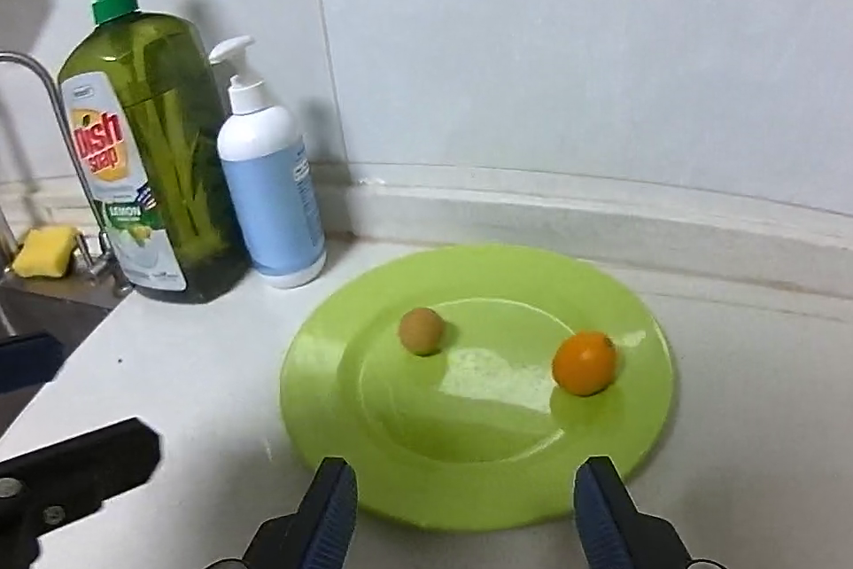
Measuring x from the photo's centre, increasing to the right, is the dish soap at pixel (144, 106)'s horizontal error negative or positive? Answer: negative
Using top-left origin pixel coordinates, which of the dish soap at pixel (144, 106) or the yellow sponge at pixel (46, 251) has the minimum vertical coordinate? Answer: the dish soap
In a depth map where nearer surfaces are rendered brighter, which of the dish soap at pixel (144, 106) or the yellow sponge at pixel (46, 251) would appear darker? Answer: the yellow sponge
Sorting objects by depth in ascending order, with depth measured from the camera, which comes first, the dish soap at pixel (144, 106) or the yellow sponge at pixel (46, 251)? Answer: the dish soap
